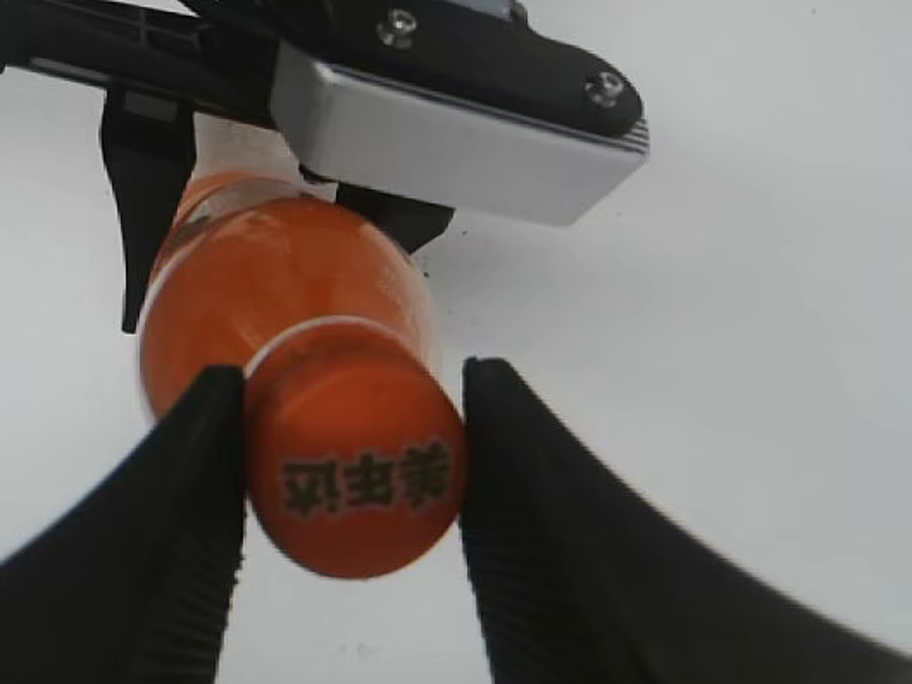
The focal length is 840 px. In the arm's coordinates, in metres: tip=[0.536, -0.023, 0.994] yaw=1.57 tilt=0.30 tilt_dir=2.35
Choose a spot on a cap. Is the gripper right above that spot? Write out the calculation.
Cap: at (352, 479)
Going straight down, the gripper lands at: (356, 427)
Offset right in the image: about -0.002 m
Offset up in the image: about -0.007 m
Image right, in the arm's axes = (cos(yaw), sin(yaw)) = (cos(1.57), sin(1.57)) = (0.001, 1.000)
Image up, in the arm's axes = (-sin(yaw), cos(yaw)) = (-1.000, 0.001)
Move = offset right * image right + offset up * image up = -0.002 * (0.001, 1.000) + (-0.007) * (-1.000, 0.001) = (0.007, -0.002) m
Goal = tip + move = (0.536, -0.023) + (0.007, -0.002) = (0.543, -0.025) m
Distance to move = sqrt(0.007^2 + (-0.002)^2) = 0.007 m
Lined up (within 0.02 m)? 0.007 < 0.02, so yes
